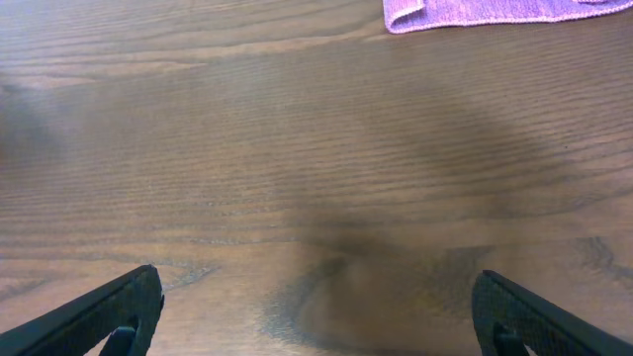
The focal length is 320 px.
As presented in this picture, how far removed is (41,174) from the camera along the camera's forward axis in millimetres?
245

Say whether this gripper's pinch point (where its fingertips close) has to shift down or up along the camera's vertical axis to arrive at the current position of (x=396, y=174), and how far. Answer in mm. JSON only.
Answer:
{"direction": "up", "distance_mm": 36}

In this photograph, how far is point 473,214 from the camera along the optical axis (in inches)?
7.30

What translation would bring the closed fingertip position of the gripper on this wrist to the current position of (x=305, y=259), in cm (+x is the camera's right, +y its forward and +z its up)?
(-0.5, 9.1, -1.3)

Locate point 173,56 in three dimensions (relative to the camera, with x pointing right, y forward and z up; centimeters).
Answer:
(-12.7, 29.0, 10.9)

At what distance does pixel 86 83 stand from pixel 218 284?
235 mm

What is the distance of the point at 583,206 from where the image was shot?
0.179 meters

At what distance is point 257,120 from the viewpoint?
24.1cm

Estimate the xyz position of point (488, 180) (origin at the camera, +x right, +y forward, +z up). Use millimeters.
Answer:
(106, 194, -2)

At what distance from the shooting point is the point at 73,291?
196mm

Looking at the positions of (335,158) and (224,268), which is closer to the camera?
(224,268)

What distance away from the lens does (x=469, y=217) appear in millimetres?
185

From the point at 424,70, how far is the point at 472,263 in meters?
0.145

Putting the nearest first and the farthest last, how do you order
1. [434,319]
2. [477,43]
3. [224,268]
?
[434,319], [224,268], [477,43]

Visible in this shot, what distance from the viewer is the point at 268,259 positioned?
0.189m

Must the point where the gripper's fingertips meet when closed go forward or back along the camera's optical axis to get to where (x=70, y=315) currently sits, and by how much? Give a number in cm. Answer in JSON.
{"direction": "back", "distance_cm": 3.1}

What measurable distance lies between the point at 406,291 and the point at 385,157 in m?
0.084

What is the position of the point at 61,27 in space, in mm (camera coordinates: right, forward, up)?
(-269, 340, 160)

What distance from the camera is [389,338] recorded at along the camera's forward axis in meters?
0.161

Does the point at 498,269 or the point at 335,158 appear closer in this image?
the point at 498,269

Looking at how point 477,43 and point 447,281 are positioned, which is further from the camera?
point 477,43

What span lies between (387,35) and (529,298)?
0.241 metres

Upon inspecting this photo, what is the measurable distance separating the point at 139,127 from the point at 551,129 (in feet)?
0.970

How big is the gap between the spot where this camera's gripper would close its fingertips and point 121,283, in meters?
0.051

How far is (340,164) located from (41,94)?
287mm

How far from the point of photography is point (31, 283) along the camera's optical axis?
0.202 meters

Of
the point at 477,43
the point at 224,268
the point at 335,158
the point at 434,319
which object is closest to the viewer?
the point at 434,319
